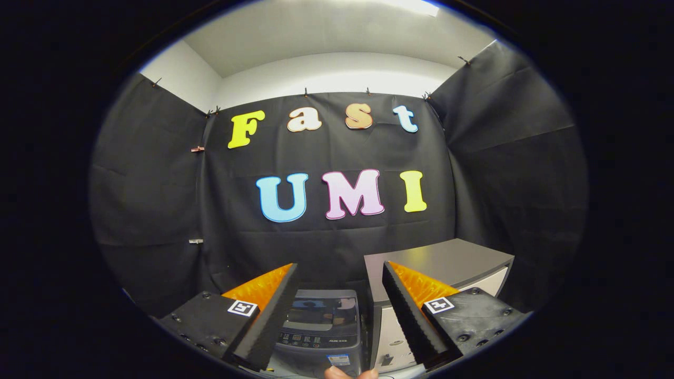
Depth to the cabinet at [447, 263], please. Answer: About 37.5cm
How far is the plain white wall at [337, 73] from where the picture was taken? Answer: About 112.3cm
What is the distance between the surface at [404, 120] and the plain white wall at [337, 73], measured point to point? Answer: About 75.7cm
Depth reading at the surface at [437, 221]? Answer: About 105.0cm
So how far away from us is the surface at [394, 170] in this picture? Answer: About 110.2cm
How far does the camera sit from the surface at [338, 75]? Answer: About 112.3cm
